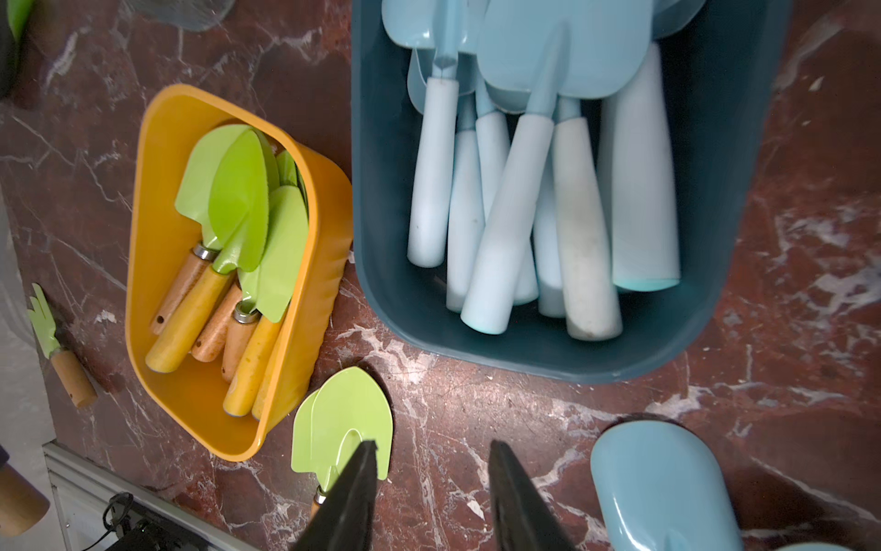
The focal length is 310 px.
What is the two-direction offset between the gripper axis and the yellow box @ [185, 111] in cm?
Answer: left by 19.2 centimeters, then up by 8.8 centimeters
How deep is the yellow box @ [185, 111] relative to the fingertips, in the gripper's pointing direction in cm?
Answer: approx. 20.0 centimeters
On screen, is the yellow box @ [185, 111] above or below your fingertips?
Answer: above
